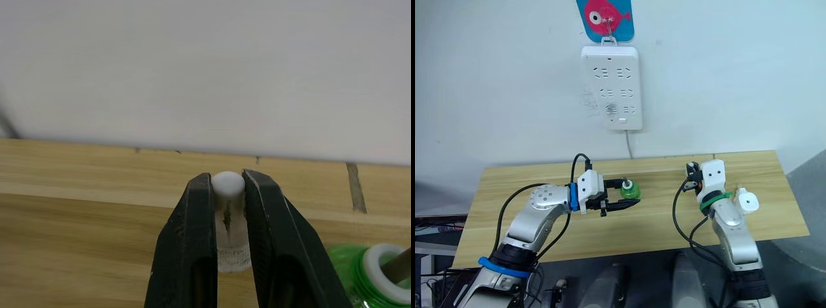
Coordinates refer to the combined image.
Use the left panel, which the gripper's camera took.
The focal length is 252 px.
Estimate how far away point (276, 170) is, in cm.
17.9
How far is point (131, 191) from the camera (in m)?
0.165
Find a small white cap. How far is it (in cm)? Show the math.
Position in the image: (231, 250)
Edge pixels: (227, 172), (235, 272)
Apparent span = √((235 - 227)² + (272 - 172)²) = 100 px
Physical span ≈ 4.1 cm
Distance = focal length × physical span / apparent span = 252 × 4.1 / 100 = 10.3 cm
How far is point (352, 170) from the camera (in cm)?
18.2
